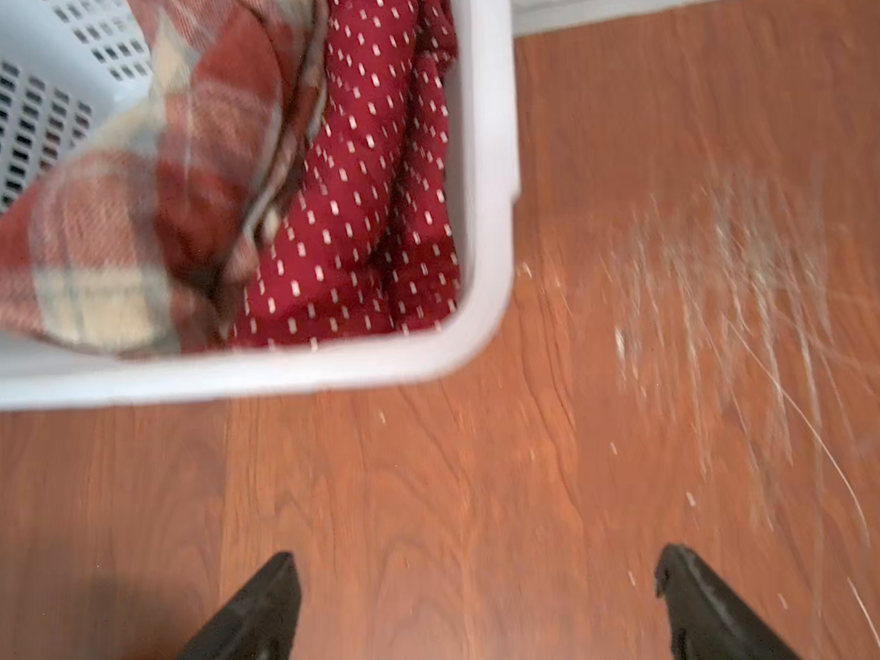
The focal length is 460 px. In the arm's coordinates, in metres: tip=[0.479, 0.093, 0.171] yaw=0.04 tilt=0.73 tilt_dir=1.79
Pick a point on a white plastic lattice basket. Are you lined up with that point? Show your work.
White plastic lattice basket: pixel (10, 54)
Where the gripper would land if lowered vertically: (539, 501)
Offset right in the picture ~ -0.333 m
Offset up in the picture ~ 0.252 m
Picture right, in the arm's axes = (cos(yaw), sin(yaw)) = (cos(0.04), sin(0.04)) = (0.999, 0.040)
Picture up, in the arm's axes = (-sin(yaw), cos(yaw)) = (-0.040, 0.999)
Move = offset right * picture right + offset up * picture up = -0.333 * (0.999, 0.040) + 0.252 * (-0.040, 0.999) = (-0.343, 0.238) m
Target = tip + move = (0.479, 0.093) + (-0.343, 0.238) = (0.136, 0.331) m
Distance to move = sqrt((-0.343)**2 + 0.238**2) = 0.417 m
Lined up (within 0.02 m)? 0.417 >= 0.02, so no
